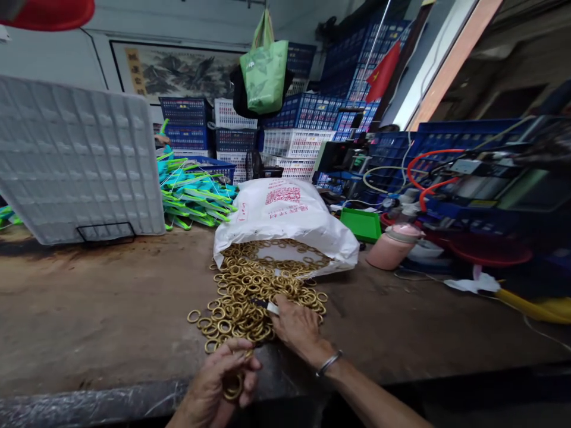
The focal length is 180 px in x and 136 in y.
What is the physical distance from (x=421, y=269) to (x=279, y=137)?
2.352 meters

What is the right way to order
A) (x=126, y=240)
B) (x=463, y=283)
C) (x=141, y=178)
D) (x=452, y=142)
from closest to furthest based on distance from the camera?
(x=141, y=178) < (x=126, y=240) < (x=463, y=283) < (x=452, y=142)

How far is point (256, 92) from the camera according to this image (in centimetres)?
71.9

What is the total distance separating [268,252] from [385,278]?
1.145 feet

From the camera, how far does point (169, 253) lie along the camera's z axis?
0.532 m

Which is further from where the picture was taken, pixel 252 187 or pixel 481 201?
pixel 252 187

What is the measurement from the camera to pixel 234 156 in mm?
2726

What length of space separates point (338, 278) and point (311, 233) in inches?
8.03

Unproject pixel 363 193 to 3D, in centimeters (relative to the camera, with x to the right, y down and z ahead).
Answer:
(44.9, -16.7, 129.6)

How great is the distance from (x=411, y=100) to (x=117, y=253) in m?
3.180

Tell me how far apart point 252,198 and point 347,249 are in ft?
1.453

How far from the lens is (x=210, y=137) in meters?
2.727

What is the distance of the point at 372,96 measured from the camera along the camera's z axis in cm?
109.0

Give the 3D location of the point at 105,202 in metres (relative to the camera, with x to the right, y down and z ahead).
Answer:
(-0.551, -0.046, 0.451)

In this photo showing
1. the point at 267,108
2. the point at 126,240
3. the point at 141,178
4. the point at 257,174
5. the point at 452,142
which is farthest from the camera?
the point at 257,174

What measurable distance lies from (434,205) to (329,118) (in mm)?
2166

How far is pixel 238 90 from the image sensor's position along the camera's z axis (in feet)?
2.578

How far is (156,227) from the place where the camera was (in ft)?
1.939

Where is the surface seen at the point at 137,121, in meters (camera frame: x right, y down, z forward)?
(-0.365, -0.307, 0.381)

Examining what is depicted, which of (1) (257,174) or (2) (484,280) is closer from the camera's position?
(2) (484,280)

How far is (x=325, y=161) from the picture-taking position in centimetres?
93.9

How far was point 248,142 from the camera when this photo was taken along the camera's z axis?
2.602m

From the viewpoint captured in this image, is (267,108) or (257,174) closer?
(267,108)
